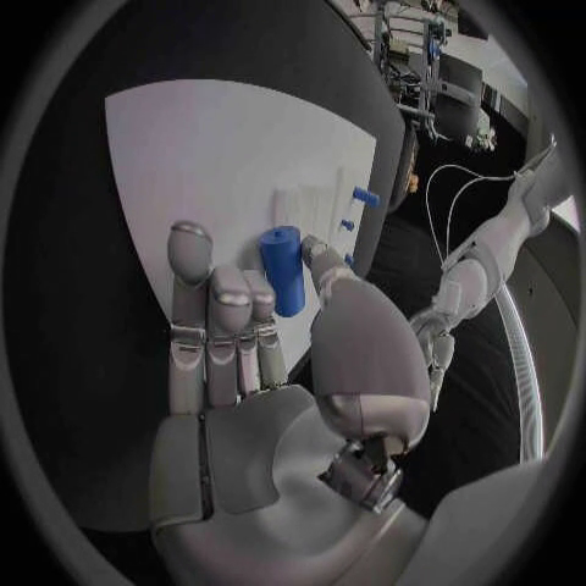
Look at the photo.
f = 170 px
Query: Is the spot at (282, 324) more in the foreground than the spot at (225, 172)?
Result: no
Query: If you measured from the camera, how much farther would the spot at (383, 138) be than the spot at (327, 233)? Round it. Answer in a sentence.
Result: The front-to-back separation from the spot at (327, 233) back to the spot at (383, 138) is 5 cm.
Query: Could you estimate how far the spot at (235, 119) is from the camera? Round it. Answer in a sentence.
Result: The picture puts the spot at (235, 119) at a depth of 8 cm.
